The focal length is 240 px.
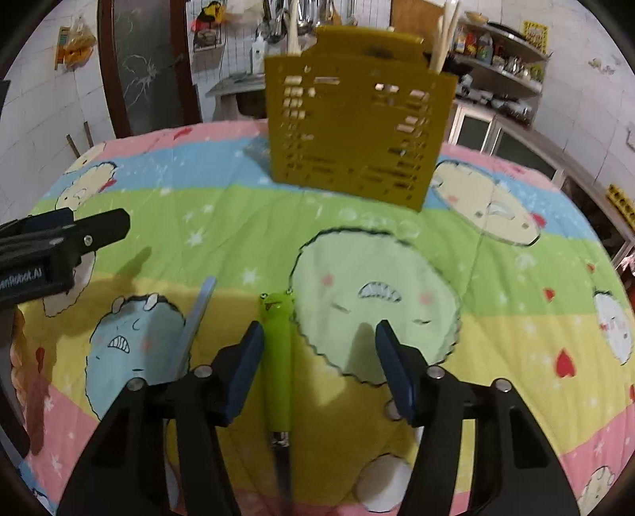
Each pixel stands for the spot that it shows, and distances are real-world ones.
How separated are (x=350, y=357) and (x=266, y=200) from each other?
151mm

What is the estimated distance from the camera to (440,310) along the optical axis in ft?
0.466

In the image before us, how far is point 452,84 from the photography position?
12.4 cm

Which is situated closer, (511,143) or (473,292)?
(473,292)

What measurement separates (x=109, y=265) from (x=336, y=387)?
20.7 cm

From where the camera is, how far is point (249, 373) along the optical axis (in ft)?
0.286

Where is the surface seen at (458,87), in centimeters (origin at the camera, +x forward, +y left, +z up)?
(91.0, -76.1, 93.5)

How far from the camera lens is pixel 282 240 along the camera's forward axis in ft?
0.578

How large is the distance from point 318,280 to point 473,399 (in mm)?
112

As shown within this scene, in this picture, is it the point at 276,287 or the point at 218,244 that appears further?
the point at 218,244

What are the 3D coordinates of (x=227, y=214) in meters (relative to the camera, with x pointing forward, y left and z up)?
(0.197, 0.078, 0.039)

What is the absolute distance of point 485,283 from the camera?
0.154m

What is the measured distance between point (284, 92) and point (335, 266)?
0.146 meters

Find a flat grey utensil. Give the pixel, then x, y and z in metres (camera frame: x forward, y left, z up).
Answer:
(195, 322), at (0.128, 0.073, -0.036)

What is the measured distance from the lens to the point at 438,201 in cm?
22.1

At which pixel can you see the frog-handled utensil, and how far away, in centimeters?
(277, 357), 11.5 centimeters

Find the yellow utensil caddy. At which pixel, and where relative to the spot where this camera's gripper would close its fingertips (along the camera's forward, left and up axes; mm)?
(353, 131), offset (49, -27, 141)

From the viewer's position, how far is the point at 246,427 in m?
0.096

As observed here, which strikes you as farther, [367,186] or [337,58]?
[367,186]

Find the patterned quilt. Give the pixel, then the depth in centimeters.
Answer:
(476, 317), 13.7 centimeters

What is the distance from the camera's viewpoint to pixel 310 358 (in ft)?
0.401
